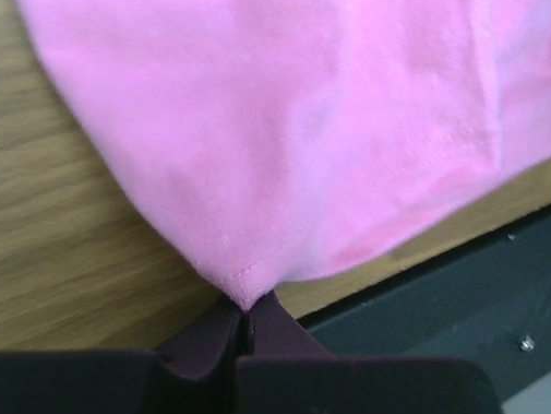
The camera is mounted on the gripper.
Pick the farther one: the point at (462,334) or the point at (182,25).
Answer: the point at (462,334)
How far does the camera sit from the point at (223,256)? No need to be exact.
Answer: about 13cm
Tell me the distance from the viewpoint to the point at (19,391). No need to be exact.
Answer: about 3cm
Give me the range from the camera to the point at (544,64). No need to be exact.
Answer: about 17cm
I'm checking: the point at (234,330) further than 20cm from the camera?
Answer: nope
Are the camera and the point at (254,275) separated by more than 20cm?
Answer: nope
